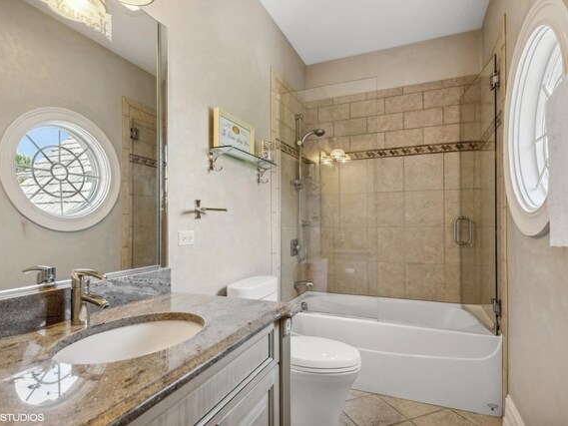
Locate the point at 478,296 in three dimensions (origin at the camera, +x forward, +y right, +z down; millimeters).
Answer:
(2552, 1572, 677)

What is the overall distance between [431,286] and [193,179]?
2422 mm

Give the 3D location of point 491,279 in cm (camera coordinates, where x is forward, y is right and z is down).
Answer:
(224, 147, 47)

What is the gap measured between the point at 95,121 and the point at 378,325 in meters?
2.17

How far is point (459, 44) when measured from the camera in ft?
9.64

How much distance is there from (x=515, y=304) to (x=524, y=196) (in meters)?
0.62

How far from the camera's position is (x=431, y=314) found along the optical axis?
2.87 metres

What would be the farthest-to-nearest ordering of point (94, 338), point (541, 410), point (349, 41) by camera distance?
point (349, 41)
point (541, 410)
point (94, 338)

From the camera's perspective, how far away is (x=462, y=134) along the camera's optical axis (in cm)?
289

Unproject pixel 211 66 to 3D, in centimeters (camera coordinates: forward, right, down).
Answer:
(186, -43, -87)

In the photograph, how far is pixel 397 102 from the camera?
3122 mm

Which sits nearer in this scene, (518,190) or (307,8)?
(518,190)

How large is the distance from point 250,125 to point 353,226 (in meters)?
1.28

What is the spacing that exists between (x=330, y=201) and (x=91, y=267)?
81.8 inches

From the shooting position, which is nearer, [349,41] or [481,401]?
[481,401]

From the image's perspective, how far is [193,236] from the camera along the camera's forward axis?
5.47ft

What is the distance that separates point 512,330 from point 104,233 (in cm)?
223

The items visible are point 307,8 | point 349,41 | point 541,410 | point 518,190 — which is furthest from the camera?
point 349,41

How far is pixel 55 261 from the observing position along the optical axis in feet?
3.38

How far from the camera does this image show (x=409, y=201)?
3.04 m

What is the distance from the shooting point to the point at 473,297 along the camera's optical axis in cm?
267

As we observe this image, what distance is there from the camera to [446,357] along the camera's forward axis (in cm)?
209

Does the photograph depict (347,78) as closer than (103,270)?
No
